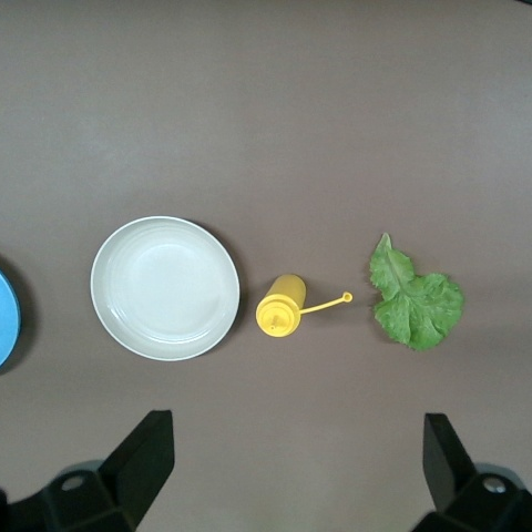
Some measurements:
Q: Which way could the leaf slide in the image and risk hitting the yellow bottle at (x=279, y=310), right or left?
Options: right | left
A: left
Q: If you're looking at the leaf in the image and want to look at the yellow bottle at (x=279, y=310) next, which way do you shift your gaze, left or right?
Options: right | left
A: left
